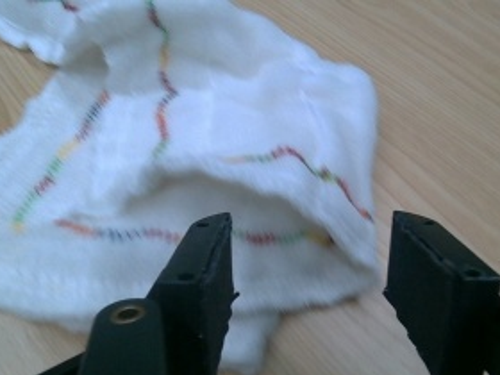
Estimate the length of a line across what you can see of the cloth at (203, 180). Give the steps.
True size: about 17.4 cm
Edges: (12, 127), (375, 228)
Apparent size = sqrt((375 - 12)^2 + (228 - 127)^2) = 377 px
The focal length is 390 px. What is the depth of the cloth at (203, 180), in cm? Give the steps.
Depth = focal length * true size / apparent size = 390 * 17.4 / 377 = 18.0 cm
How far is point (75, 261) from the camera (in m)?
0.15
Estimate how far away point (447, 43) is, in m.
0.25
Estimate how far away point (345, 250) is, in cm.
15.7
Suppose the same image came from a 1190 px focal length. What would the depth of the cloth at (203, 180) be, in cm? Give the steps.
Depth = focal length * true size / apparent size = 1190 * 17.4 / 377 = 54.9 cm
